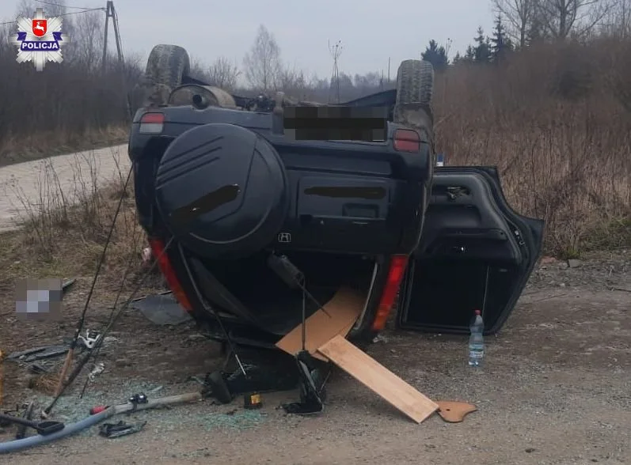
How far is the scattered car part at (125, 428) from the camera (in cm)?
385.4
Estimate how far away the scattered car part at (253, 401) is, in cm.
421.1
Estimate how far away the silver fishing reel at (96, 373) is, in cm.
485.9
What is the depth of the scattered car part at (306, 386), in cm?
412.1
